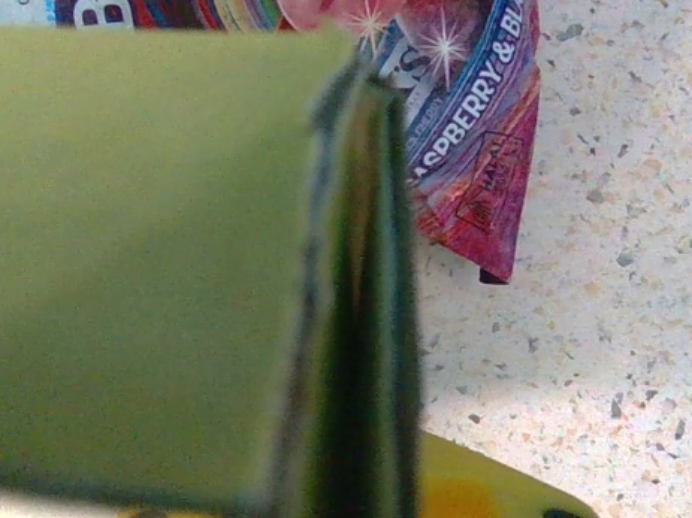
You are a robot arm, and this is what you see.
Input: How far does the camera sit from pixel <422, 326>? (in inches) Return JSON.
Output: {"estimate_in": 5.7}
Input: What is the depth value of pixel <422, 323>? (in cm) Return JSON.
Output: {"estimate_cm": 14.6}
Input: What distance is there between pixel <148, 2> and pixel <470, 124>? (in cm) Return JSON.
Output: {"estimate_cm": 6.5}
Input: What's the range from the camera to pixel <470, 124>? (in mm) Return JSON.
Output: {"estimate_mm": 116}
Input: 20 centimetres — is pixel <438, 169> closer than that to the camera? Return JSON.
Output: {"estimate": true}
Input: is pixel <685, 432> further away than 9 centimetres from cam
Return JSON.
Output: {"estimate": true}
